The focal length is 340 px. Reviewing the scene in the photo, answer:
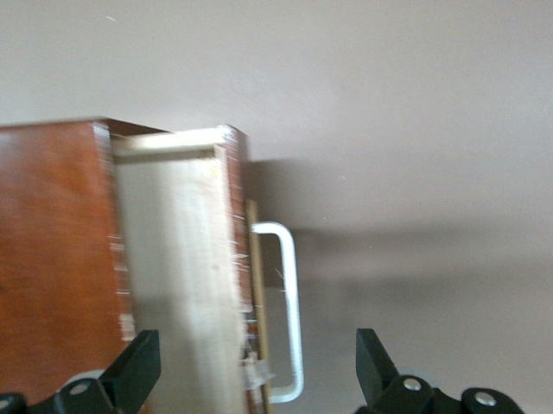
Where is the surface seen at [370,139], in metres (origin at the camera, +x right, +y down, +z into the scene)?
(0.111, -0.087, 0.408)

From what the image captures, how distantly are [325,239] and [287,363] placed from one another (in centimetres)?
18.3

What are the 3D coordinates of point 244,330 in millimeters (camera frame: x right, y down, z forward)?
(-29, 98, 273)

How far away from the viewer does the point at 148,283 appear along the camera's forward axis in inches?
10.76

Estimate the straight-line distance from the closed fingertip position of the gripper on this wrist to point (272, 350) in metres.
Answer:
0.322

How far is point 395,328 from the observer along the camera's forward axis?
0.437m

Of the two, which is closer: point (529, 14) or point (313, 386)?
point (529, 14)

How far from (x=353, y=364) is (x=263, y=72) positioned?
399 millimetres

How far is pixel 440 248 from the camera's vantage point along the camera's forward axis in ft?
1.368

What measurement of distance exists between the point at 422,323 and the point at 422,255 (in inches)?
3.60

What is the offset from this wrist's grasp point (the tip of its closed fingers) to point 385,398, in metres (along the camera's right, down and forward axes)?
(0.041, -0.007, -0.067)

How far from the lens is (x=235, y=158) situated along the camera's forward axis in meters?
0.254

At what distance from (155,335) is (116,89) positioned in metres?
0.389

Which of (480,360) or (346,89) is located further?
(480,360)

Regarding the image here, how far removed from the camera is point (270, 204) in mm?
431

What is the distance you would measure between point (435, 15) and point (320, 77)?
0.146m

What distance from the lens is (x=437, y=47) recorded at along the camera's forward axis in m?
0.387

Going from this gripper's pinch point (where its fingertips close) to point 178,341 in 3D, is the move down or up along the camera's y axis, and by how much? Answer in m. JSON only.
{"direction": "down", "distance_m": 0.052}

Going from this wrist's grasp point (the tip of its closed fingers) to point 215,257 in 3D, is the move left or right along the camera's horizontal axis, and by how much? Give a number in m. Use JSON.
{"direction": "left", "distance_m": 0.043}

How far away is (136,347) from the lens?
5.20 inches

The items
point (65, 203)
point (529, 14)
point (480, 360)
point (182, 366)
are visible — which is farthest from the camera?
point (480, 360)

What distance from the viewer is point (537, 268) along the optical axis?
0.408 metres

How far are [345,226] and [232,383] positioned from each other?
22.5 centimetres

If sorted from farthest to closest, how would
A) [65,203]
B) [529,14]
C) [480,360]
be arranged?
[480,360], [529,14], [65,203]

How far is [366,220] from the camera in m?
0.422

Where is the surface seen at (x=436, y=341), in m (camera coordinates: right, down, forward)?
(0.206, 0.172, 0.434)

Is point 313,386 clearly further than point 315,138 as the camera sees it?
Yes
